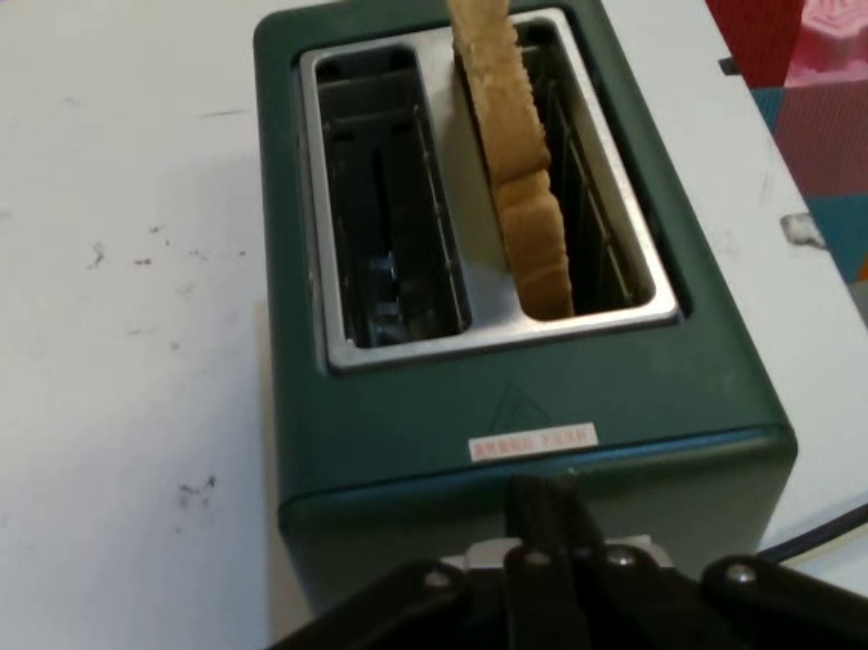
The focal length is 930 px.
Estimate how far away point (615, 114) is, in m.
0.30
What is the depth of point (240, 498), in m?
0.42
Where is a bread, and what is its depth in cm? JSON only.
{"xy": [516, 171], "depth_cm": 24.7}
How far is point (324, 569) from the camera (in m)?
0.24
